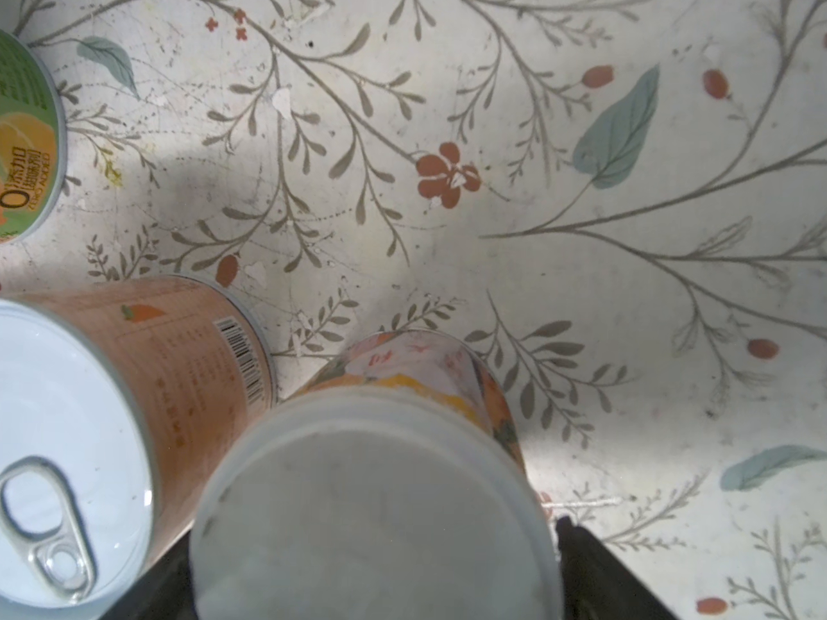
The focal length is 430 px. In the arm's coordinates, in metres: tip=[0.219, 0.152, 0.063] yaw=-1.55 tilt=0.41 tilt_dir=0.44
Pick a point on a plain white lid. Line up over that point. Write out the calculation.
Plain white lid: at (376, 569)
Going straight down, the gripper lands at: (385, 551)
Error right in the picture ≈ 0.002 m
Error up in the picture ≈ 0.011 m, after correcting for the viewing angle (in raw pixels, the point is below the landing spot)
Picture right, in the arm's axes = (cos(yaw), sin(yaw)) = (cos(-1.55), sin(-1.55)) = (0.021, -1.000)
Picture up, in the arm's axes = (-sin(yaw), cos(yaw)) = (1.000, 0.021)
Move = error right · picture right + error up · picture up = 0.002 · (0.021, -1.000) + 0.011 · (1.000, 0.021) = (0.011, -0.002) m
Target = tip + move = (0.219, 0.152) + (0.011, -0.002) = (0.230, 0.150) m
Distance to move = √(0.011² + (-0.002)²) = 0.011 m
Lined up before moving (within 0.02 m)? 0.011 < 0.02, so yes
